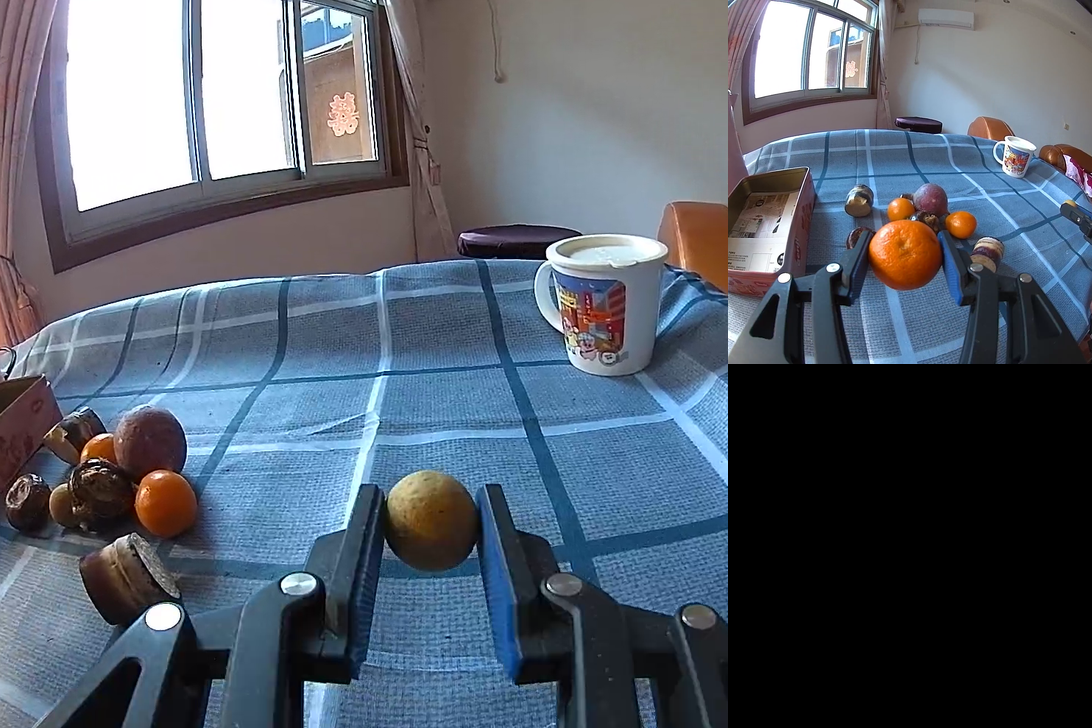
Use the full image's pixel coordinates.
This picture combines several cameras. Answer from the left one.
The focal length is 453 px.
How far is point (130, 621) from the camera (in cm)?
14.7
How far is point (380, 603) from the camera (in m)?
0.172
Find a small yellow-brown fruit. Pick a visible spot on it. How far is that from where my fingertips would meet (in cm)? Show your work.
Where the fingertips would meet: at (429, 505), depth ≈ 12.9 cm
Small yellow-brown fruit: at (432, 520), depth ≈ 10.5 cm
Forward = object depth - fingertip depth = 10.5 - 12.9 = -2.4 cm
Right of the fingertips ≈ 0.1 cm
Down from the fingertips ≈ -0.3 cm
Straight-line distance = √(forward² + right² + down²) = √((-2.4)² + 0.1² + (-0.3)²) = 2.4 cm
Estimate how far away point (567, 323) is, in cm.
34.8
